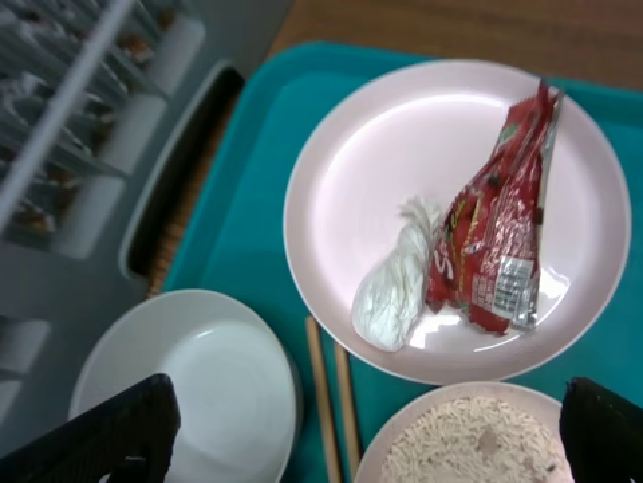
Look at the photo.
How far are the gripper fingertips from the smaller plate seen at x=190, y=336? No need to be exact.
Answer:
About 20 cm straight-line.
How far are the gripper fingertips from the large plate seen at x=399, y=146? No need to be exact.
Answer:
About 20 cm straight-line.
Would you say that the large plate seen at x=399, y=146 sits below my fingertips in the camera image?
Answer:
No.
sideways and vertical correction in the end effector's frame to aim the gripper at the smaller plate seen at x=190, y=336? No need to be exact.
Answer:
Shift 11 cm to the left and 9 cm down.
